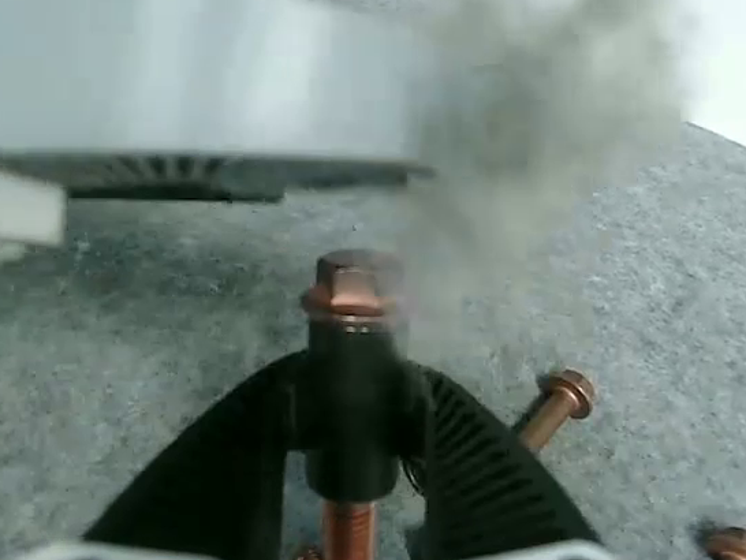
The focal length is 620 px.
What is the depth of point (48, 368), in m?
0.220
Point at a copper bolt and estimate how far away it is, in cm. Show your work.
Location: (570, 389)
Edge pixels: (545, 443), (579, 373)
Apparent span = sqrt((579 - 545)**2 + (443 - 373)**2) = 78 px
Actual span ~ 2.9 cm
Distance = focal length * actual span / apparent span = 620 * 2.9 / 78 = 23.1 cm
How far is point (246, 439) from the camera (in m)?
0.099
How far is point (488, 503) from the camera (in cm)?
8.6
